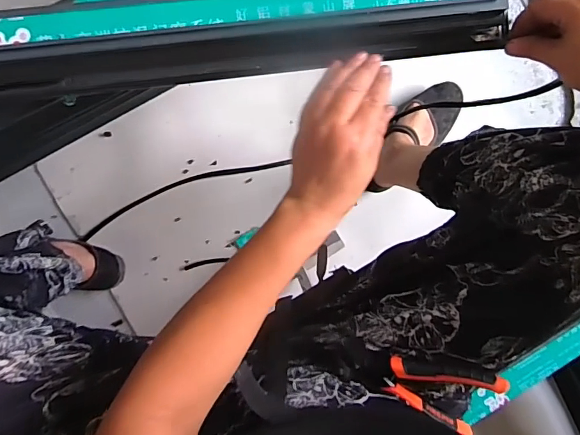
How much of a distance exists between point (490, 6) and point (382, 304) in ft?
1.026

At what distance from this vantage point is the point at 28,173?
0.918m

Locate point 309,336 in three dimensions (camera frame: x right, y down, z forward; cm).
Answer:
(2.6, 13.3, 50.8)

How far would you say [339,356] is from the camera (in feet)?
1.568

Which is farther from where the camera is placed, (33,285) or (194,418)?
(33,285)

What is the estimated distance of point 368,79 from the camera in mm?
384

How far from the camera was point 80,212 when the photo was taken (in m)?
0.881

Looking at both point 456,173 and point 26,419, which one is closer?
point 26,419

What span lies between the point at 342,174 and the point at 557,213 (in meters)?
0.196

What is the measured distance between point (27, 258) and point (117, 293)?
0.827ft

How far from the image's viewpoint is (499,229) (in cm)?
39.6

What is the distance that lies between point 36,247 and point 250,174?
35.0cm

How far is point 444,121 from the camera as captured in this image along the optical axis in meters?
0.773

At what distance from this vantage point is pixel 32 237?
0.708 m

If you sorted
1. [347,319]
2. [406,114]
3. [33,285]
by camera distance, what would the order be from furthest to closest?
[406,114], [33,285], [347,319]

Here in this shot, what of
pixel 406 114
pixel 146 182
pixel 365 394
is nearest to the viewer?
pixel 365 394

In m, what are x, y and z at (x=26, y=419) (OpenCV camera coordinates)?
(-0.232, 0.179, 0.446)

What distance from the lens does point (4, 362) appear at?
463 mm

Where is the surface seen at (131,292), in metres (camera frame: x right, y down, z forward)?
(-0.295, 0.139, 0.900)

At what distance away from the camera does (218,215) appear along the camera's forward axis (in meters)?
0.866

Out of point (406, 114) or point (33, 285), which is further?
point (406, 114)

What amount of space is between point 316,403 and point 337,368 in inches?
1.79

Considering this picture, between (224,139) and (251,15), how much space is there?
18.64 inches
